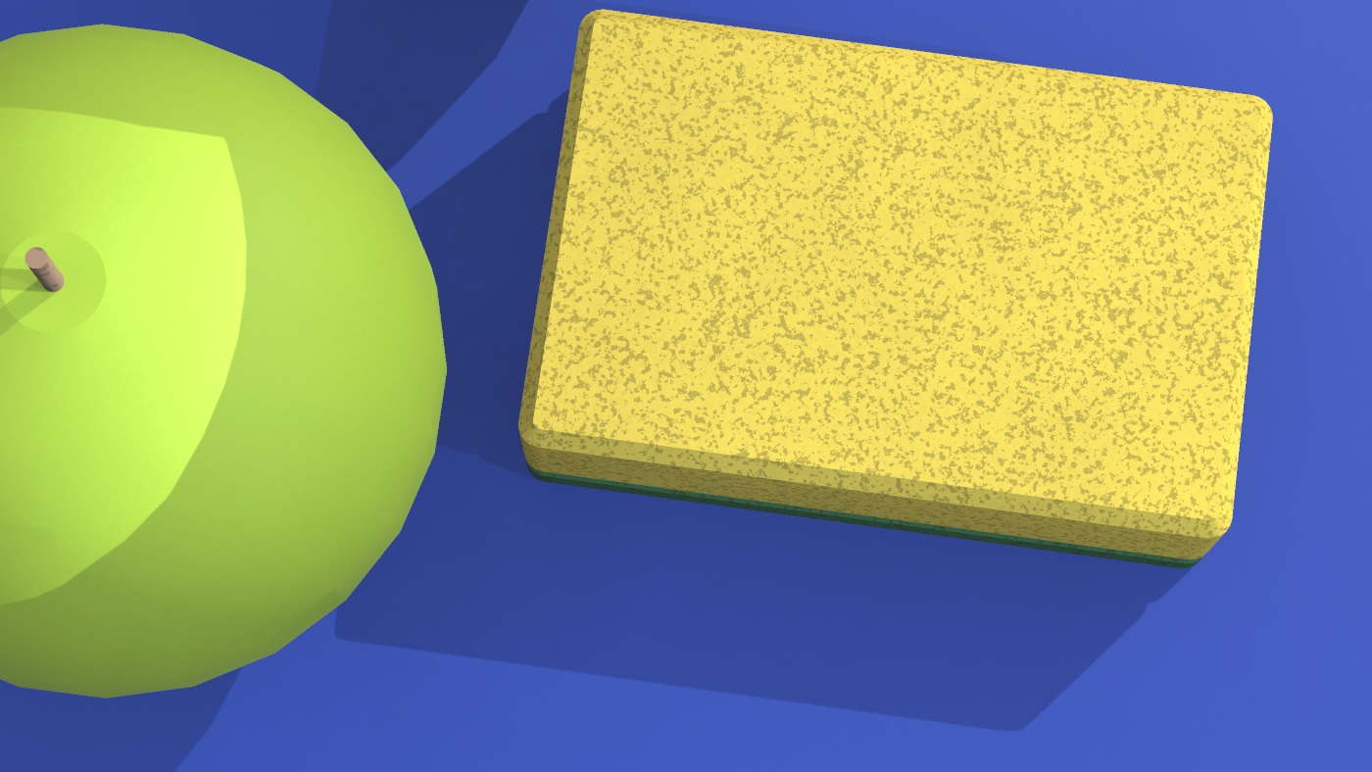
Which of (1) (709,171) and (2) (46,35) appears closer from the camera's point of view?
(2) (46,35)

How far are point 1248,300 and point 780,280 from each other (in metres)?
0.061

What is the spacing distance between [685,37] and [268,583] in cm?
9.8

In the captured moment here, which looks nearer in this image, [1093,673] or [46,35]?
[46,35]

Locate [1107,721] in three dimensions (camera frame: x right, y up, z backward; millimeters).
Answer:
(57, -45, -435)

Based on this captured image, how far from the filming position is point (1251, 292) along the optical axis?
0.424m

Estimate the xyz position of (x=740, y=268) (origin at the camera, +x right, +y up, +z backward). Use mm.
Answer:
(7, 15, -423)

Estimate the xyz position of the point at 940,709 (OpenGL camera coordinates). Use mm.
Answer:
(34, -44, -435)

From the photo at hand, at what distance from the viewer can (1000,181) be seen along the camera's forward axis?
42.6cm

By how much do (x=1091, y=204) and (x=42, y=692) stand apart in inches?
6.11

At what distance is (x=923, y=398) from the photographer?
0.419 meters

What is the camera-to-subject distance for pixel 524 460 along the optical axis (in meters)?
0.443

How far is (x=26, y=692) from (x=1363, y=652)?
181 mm

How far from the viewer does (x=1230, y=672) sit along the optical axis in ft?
1.433

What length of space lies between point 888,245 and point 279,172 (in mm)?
86

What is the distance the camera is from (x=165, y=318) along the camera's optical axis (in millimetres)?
369

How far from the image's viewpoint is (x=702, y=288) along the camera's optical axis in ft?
1.385

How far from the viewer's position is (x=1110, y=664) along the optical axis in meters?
0.437

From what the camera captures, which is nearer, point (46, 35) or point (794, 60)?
point (46, 35)

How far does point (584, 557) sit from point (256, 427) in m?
0.078

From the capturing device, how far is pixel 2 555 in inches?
14.66
